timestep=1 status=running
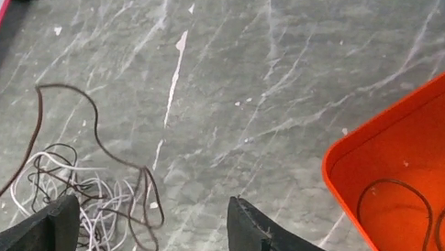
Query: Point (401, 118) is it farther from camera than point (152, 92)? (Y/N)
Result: N.
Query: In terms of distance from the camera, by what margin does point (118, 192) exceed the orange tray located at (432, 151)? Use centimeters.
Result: About 8.3 cm.
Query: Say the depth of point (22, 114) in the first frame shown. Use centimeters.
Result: About 46.0 cm.
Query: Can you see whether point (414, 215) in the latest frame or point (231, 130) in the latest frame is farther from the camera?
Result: Point (231, 130) in the latest frame.
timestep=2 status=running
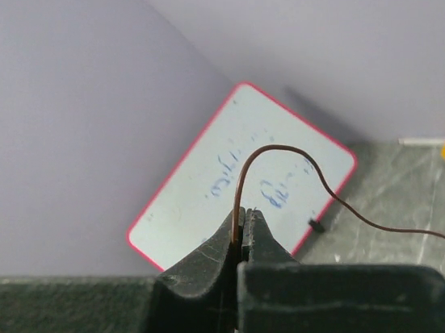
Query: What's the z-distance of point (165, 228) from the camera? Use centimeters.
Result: About 72.6 cm.
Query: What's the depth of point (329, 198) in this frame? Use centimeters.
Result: About 67.4 cm.
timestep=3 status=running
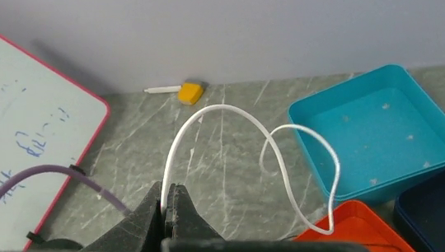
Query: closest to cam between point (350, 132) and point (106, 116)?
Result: Point (350, 132).
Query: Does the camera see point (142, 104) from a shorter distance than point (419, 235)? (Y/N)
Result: N.
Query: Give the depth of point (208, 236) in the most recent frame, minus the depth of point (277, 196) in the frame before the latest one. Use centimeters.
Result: -60.7 cm.
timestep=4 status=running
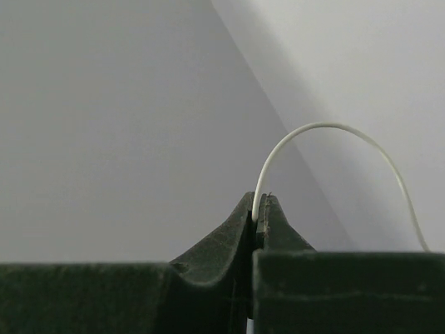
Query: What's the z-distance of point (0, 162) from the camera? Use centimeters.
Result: About 74.3 cm.
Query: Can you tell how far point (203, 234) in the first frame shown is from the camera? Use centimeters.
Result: About 34.3 cm.
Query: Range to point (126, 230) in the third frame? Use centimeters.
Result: About 8.8 cm.
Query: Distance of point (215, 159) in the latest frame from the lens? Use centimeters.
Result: About 80.1 cm.
